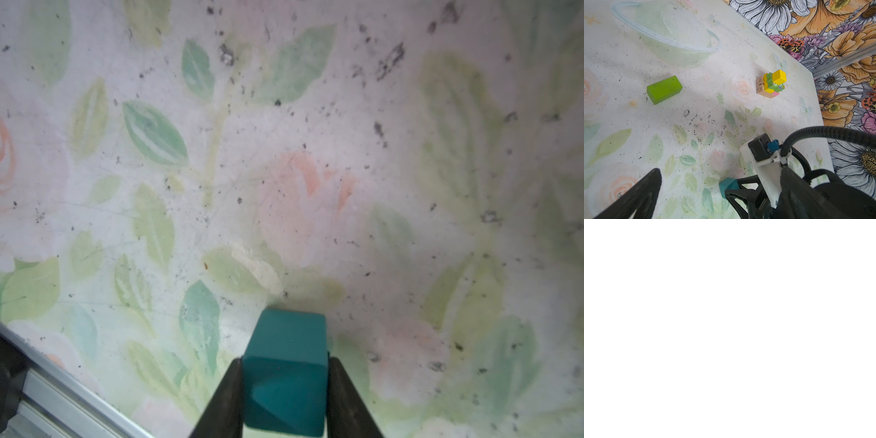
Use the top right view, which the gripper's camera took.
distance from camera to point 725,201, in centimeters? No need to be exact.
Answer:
It's roughly 28cm from the lens.
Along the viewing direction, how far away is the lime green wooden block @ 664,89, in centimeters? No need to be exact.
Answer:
Estimated at 23cm.
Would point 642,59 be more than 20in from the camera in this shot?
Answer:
No
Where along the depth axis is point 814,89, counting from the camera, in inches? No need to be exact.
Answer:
The depth is 30in.
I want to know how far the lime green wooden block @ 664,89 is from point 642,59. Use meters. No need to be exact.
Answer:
Looks like 0.09m.
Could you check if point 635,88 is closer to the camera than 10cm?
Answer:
No
